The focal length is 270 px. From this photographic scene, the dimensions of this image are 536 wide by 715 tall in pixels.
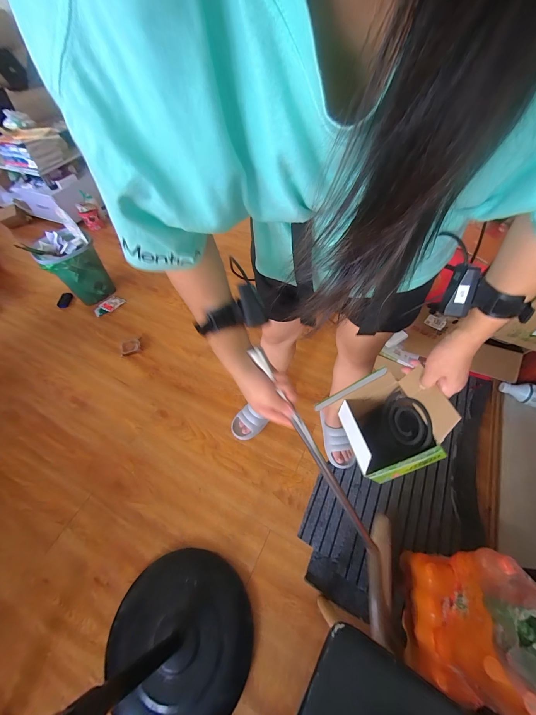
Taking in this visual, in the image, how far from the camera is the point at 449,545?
0.813 m

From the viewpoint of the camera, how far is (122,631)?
74.2cm

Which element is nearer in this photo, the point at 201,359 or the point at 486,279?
the point at 486,279

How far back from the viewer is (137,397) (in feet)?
4.006

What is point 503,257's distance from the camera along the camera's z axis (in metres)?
0.338

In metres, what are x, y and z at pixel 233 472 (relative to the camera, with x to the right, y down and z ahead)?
(-0.126, 0.421, 0.990)

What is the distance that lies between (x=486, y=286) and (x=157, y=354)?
1312mm

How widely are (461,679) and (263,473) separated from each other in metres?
0.637

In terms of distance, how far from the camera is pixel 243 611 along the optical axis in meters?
0.763

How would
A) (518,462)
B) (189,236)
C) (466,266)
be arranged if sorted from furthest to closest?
(518,462) → (466,266) → (189,236)

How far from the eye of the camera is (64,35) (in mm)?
150

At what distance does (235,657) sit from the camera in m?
0.703

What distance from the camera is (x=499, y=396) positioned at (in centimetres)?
108.7

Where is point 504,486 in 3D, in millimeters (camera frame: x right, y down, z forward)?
(822, 448, 936)

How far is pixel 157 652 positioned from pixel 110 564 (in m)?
0.354

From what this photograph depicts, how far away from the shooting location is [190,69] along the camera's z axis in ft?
0.502

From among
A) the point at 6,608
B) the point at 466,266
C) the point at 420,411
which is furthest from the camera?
the point at 6,608

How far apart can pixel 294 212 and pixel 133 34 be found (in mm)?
159

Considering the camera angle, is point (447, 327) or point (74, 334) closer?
point (447, 327)

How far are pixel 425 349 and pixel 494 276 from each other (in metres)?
0.697

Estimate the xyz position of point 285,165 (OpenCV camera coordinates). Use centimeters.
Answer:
(1.3, -14.8, 20.8)

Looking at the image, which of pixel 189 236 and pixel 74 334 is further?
pixel 74 334

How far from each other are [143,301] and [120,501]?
1.059 metres
